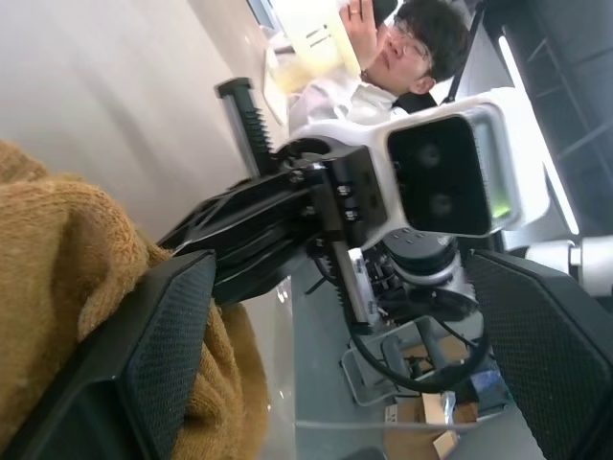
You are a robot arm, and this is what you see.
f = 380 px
- Can you tell if the point at (409,262) is more than 12 cm away from the camera? Format: JSON
- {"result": true}
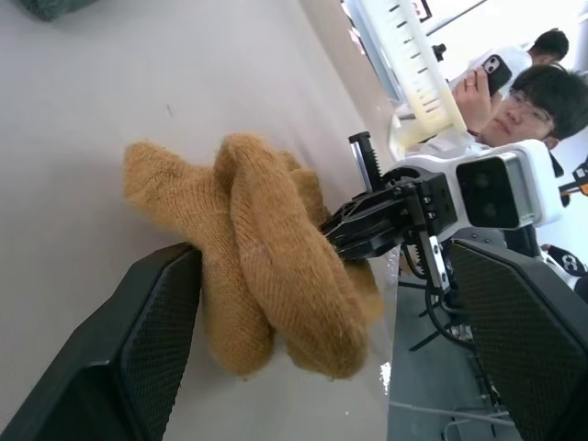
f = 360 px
- Can you tell if the person at pixel (514,102) is more than 220 cm away from the camera? Format: JSON
- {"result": false}
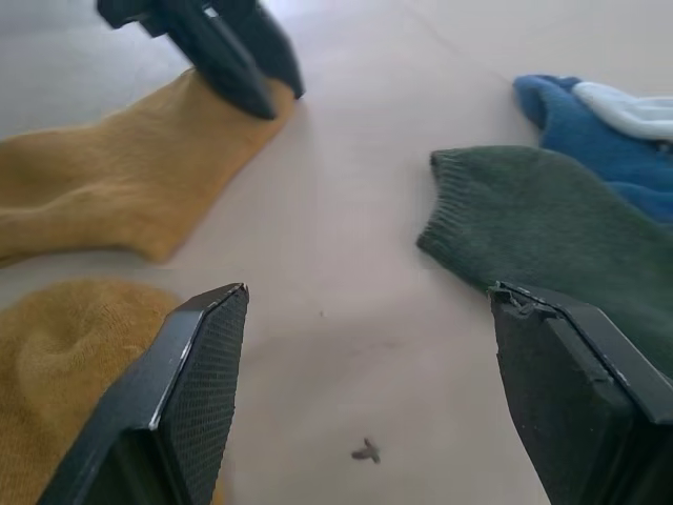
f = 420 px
- Can you tell if the point at (441,26) is more than 20 cm away from the camera? Format: JSON
- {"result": true}
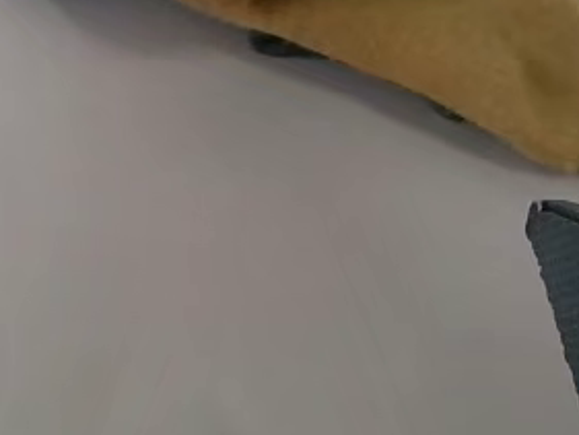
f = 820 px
- Can you tell if the point at (244,269) is more than 10 cm away from the camera? Format: JSON
- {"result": true}
